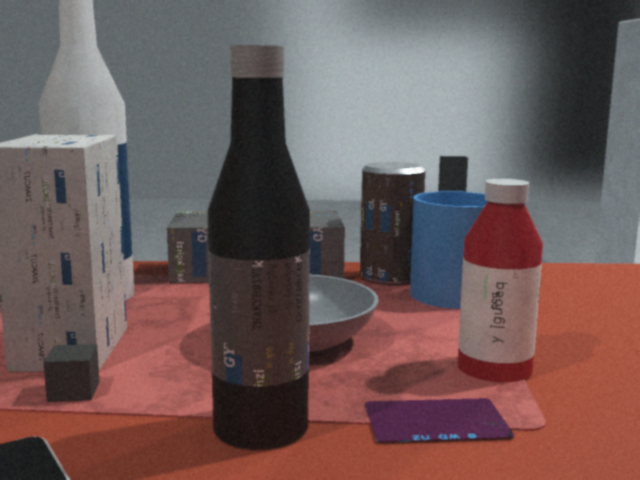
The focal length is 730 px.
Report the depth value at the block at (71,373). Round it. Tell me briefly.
That's 0.48 m.
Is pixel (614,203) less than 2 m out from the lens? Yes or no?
No.
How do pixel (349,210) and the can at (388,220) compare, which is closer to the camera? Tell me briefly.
The can at (388,220) is in front.
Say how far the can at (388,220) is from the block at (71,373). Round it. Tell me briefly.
Estimated: 0.36 m.
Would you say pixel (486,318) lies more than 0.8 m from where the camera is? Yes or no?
No.
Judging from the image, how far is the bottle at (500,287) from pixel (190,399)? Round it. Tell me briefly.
0.23 m or so.
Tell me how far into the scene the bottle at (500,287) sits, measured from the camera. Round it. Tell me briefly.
Maybe 0.51 m.
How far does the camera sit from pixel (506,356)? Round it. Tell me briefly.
Somewhere near 0.52 m.
